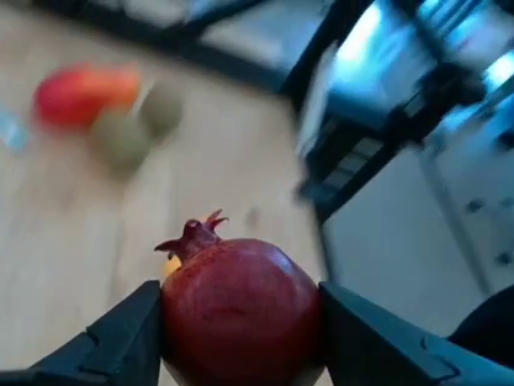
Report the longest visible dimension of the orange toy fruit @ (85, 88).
10.5cm.

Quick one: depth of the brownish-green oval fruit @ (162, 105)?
45.8cm.

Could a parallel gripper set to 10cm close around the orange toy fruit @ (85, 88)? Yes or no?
Yes.

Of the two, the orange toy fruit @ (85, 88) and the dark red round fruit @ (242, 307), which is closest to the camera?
The dark red round fruit.

